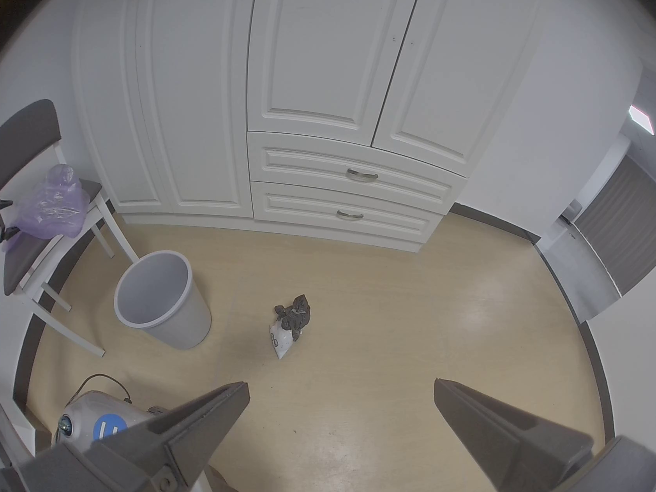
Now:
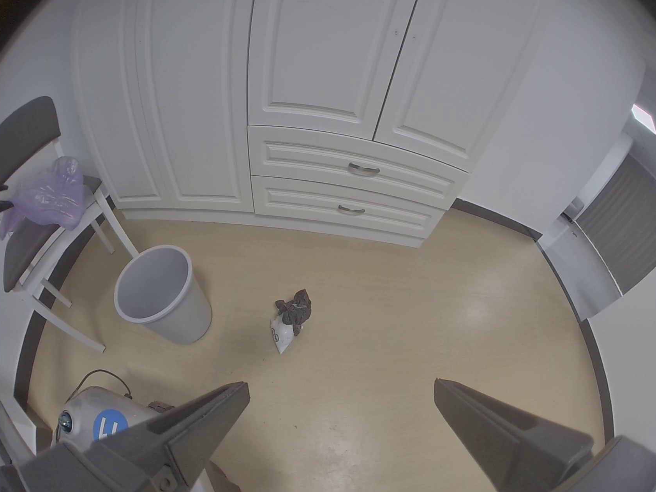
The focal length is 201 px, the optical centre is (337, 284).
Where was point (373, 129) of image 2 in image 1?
[372, 135]
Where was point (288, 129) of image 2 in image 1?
[287, 135]
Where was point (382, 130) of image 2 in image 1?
[380, 136]
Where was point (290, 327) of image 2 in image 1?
[289, 332]
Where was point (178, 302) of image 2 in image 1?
[178, 307]
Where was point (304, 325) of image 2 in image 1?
[303, 330]
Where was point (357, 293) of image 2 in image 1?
[356, 298]
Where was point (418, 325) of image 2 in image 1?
[417, 329]
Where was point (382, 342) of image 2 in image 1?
[381, 347]
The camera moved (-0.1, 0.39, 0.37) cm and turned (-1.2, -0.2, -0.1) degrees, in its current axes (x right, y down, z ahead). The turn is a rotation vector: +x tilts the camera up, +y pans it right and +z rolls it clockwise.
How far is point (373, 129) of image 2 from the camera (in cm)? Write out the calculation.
In image 1: (372, 135)
Lens distortion: too large to triangulate
Depth ≈ 53.0 cm
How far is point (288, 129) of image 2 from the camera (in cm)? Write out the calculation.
In image 1: (287, 135)
Lens distortion: too large to triangulate
Depth ≈ 52.1 cm
